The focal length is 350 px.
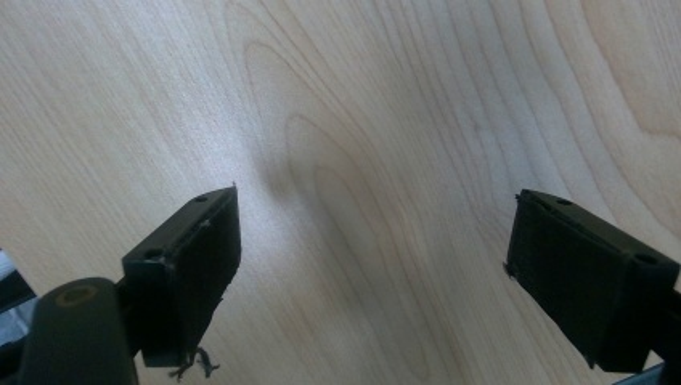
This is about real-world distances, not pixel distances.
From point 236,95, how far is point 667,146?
16.8 cm

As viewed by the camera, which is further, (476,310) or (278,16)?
(476,310)

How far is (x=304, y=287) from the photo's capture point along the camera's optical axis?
0.144 metres

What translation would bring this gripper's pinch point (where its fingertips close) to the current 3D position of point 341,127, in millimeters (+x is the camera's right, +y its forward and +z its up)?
(-8, 19, 31)

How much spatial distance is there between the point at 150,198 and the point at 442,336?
13.3cm

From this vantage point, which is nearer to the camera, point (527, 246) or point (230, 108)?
point (527, 246)

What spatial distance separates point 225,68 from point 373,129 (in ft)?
0.191

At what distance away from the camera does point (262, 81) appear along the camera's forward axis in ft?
0.418

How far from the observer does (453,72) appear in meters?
0.129

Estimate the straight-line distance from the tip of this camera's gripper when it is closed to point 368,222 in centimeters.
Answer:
2.7

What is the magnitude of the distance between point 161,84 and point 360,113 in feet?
0.241

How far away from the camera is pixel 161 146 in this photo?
131 mm

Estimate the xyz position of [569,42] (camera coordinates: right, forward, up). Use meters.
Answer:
(0.085, 0.128, 0.055)

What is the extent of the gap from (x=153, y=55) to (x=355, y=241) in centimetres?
10.2

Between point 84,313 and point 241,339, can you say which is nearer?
point 84,313

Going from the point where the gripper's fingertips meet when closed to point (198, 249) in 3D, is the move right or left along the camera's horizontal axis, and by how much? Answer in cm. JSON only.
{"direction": "left", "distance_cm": 3.8}

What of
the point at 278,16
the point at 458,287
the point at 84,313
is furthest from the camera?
the point at 458,287

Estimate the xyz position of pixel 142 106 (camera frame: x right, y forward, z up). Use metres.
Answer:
(-0.073, 0.128, 0.032)

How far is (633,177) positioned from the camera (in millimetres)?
139

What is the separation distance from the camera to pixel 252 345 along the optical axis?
5.83 inches

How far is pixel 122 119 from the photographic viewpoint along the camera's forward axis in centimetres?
12.9

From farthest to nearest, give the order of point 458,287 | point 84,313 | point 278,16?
1. point 458,287
2. point 278,16
3. point 84,313

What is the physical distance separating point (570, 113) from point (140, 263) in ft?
0.490

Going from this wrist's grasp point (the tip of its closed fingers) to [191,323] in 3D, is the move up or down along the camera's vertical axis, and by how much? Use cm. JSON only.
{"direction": "down", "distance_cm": 2.0}

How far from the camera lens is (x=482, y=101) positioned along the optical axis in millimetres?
131

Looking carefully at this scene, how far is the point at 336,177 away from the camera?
13.5cm

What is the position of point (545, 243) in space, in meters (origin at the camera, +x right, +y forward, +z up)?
(0.049, 0.083, -0.012)
